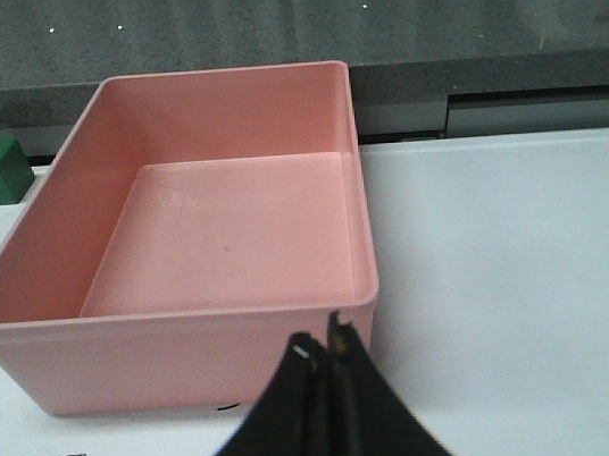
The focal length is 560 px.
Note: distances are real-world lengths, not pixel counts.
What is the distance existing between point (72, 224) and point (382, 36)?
36.4cm

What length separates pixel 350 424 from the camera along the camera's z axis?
0.08m

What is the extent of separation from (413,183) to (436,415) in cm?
25.0

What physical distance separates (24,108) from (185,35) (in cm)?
18.8

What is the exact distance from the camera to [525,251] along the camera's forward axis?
1.522 ft

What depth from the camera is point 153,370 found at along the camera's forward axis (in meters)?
0.34

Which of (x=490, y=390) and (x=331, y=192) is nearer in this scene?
(x=490, y=390)

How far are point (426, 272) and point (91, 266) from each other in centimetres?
27.8

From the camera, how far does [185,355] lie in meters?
0.33

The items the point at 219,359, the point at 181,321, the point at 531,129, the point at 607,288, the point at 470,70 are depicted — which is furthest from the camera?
the point at 531,129

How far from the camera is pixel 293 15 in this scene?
66.0 cm

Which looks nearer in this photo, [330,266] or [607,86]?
[330,266]

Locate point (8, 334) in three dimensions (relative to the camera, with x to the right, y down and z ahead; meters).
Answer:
(-0.163, 0.058, 0.314)

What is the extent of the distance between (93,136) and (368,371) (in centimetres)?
46.3

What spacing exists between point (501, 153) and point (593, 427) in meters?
0.30

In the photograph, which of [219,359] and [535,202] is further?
[535,202]

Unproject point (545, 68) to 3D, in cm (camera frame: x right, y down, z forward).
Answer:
(23.5, -15.5, 54.1)

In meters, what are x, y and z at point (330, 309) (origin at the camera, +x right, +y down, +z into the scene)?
(0.014, 0.044, 0.303)

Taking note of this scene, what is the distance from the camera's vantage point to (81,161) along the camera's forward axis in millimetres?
473

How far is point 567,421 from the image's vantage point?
0.35 m

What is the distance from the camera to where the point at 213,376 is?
349 millimetres

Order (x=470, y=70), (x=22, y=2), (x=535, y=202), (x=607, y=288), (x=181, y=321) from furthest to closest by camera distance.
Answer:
(x=22, y=2) > (x=470, y=70) > (x=535, y=202) > (x=607, y=288) > (x=181, y=321)

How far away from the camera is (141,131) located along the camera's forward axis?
57.6 centimetres
